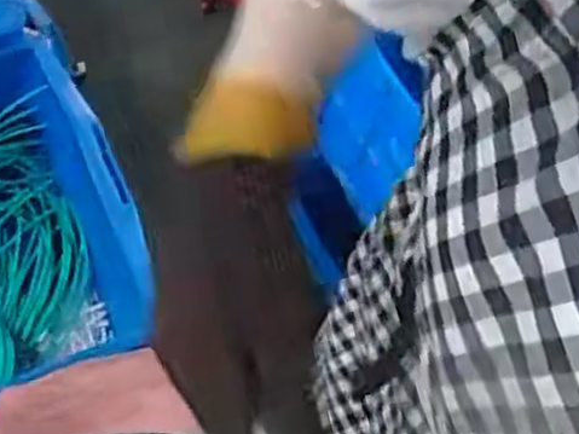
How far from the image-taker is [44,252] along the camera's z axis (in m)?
0.988

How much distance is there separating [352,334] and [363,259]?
84 millimetres

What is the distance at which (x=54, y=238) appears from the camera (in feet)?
3.290

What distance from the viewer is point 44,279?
0.969 m

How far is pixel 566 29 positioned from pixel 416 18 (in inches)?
2.67

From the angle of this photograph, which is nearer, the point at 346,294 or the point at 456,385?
the point at 456,385

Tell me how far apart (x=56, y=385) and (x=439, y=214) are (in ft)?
1.611

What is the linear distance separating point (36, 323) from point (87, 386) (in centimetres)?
23.6

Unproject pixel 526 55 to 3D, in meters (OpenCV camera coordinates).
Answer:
(0.072, -0.051, 0.268)

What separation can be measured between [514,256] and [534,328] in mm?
24

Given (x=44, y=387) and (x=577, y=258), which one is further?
(x=44, y=387)

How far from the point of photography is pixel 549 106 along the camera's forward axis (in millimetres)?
265

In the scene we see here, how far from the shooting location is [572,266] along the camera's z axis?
0.266 meters

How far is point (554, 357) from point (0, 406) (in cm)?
53.7

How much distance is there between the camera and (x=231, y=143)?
1.311 ft

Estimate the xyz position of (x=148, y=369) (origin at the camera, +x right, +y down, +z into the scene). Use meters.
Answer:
(-0.131, 0.142, 0.754)

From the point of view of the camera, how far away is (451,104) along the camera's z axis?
321 mm

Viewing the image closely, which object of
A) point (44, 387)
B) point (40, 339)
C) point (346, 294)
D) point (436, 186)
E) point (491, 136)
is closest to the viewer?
point (491, 136)

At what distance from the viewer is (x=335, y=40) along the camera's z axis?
0.418 meters

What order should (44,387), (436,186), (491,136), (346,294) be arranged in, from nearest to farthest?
(491,136)
(436,186)
(44,387)
(346,294)

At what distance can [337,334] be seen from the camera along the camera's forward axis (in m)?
0.800

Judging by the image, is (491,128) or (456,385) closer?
(491,128)

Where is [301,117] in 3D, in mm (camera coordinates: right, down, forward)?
(5, -49, 405)
